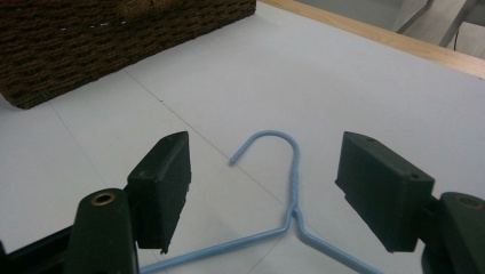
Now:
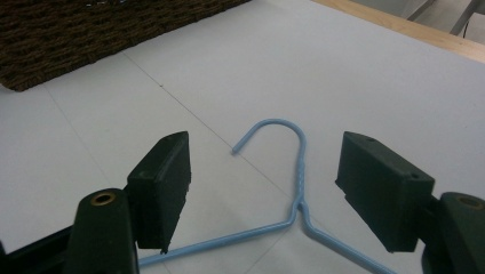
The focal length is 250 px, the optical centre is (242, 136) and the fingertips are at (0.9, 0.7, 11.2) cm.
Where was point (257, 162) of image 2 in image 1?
[254, 172]
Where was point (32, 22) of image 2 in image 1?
[39, 44]
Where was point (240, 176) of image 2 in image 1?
[237, 186]
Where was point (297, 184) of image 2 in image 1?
[291, 192]
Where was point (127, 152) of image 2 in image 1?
[129, 165]
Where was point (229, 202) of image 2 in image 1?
[226, 211]
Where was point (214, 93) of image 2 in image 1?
[212, 106]
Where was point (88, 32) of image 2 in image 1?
[91, 52]
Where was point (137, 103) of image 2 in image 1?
[139, 118]
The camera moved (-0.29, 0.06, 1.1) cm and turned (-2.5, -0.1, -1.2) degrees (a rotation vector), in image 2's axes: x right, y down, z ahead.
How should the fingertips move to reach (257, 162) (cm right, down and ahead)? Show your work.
Match in image 1: (254, 172)
Lens distortion: small
With the camera's turn undone = (254, 172) rotated by (2.5, 0.1, 1.2) degrees = (254, 161)
Disparity in x = 254 - 257 = -3 px, too small to triangulate
Estimated depth ~ 20.3 cm
Right of the camera = (x - centre x) * depth / focal length = (257 - 242) * 20.3 / 250 = 1.2 cm
Down from the camera = (y - centre y) * depth / focal length = (162 - 136) * 20.3 / 250 = 2.1 cm
Offset = (right, down, depth) - fingertips = (1.2, 2.1, 20.3) - (0.9, 0.7, 11.2) = (0.3, 1.4, 9.1) cm
Between the fingers? no
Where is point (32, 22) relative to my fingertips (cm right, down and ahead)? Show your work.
Match in image 1: (39, 44)
Lens distortion: small
With the camera's turn undone = (39, 44) rotated by (2.5, 0.1, 1.2) degrees = (38, 27)
Disparity in x = 38 - 32 = 6 px, too small to triangulate
Estimated depth ~ 23.5 cm
Right of the camera ~ -19.9 cm
Down from the camera ~ -10.9 cm
Offset = (right, down, depth) - fingertips = (-19.9, -10.9, 23.5) - (0.9, 0.7, 11.2) = (-20.8, -11.6, 12.3) cm
Between the fingers? no
